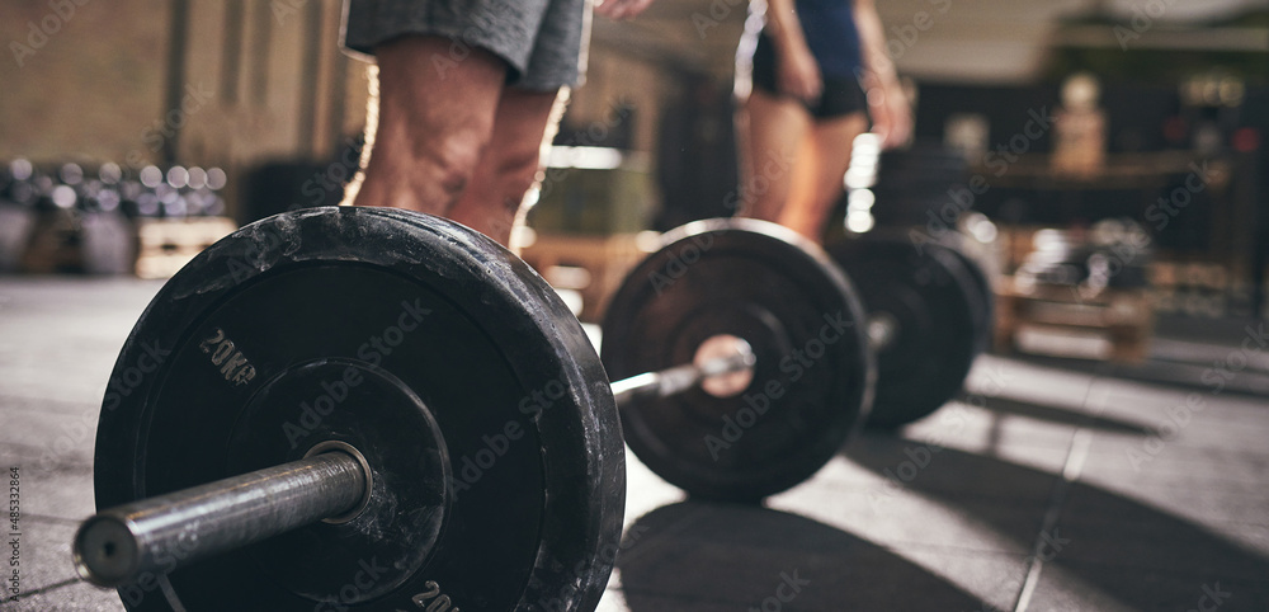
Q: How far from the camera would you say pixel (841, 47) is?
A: Around 324 cm
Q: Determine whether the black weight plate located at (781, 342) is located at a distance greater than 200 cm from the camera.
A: Yep
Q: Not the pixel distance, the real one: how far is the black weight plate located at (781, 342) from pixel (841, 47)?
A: Around 107 cm
